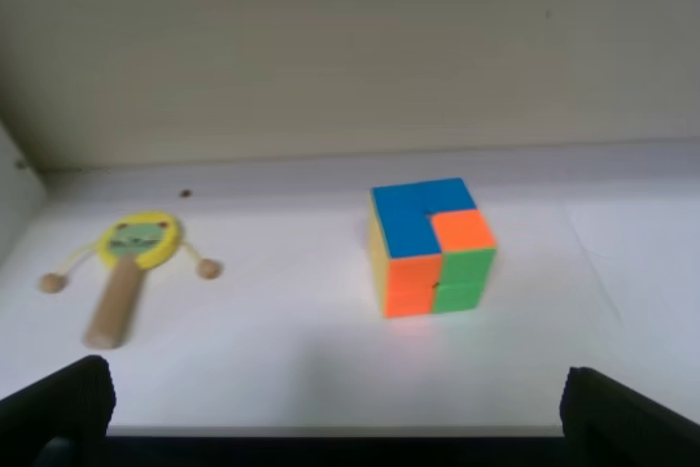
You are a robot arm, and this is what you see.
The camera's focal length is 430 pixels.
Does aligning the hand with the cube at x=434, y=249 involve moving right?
Yes.
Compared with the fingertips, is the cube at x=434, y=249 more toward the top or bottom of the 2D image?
Top.
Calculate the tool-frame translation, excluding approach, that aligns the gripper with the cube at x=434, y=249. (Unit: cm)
Right by 5.4 centimeters; down by 2.6 centimeters.
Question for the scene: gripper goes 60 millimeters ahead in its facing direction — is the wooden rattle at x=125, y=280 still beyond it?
Yes.
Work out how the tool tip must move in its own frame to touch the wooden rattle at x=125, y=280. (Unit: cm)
Left by 11.6 centimeters; down by 6.8 centimeters; forward by 13.4 centimeters.
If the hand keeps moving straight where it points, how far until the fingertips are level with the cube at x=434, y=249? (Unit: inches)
~4.0 inches.
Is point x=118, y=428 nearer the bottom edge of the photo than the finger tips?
Yes.
